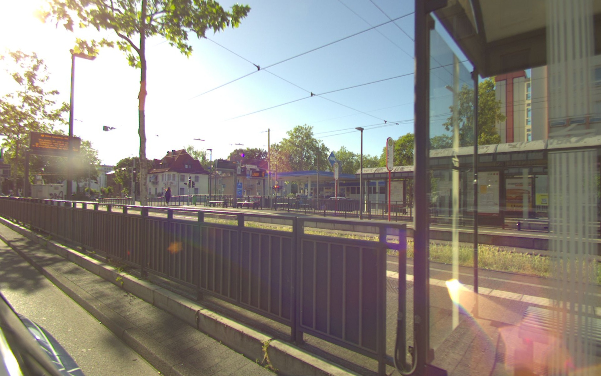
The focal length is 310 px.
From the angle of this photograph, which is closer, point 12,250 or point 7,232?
point 12,250

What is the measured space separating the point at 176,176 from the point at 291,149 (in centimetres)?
3154

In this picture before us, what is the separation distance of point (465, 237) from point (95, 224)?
1025 cm

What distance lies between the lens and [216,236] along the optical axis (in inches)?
451

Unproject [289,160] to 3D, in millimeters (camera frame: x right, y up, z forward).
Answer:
(-1341, 5774, 69508)

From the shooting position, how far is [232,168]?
897 inches

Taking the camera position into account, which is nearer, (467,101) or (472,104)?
(467,101)

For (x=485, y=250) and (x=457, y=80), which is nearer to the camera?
(x=457, y=80)

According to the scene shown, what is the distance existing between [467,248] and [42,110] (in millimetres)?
20235

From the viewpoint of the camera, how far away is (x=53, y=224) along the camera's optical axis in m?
7.78

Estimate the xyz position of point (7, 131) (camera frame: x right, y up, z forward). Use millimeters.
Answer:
(-12833, 2404, 13914)

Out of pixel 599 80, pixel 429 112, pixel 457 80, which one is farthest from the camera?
pixel 457 80

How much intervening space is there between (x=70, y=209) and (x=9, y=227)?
8.27 metres

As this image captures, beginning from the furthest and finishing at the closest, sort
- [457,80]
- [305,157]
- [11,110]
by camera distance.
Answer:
[305,157] → [11,110] → [457,80]

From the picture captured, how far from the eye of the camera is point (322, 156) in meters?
74.7

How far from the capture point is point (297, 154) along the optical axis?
2725 inches

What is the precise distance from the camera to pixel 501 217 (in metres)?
11.9

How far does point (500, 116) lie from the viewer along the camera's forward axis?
3844cm

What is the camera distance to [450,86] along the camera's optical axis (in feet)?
7.67

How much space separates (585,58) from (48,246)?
9.68 meters

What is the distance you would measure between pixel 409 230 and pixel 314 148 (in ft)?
205

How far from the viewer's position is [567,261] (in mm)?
7641

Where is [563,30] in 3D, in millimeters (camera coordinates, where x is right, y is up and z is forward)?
(1219, 689, 1420)
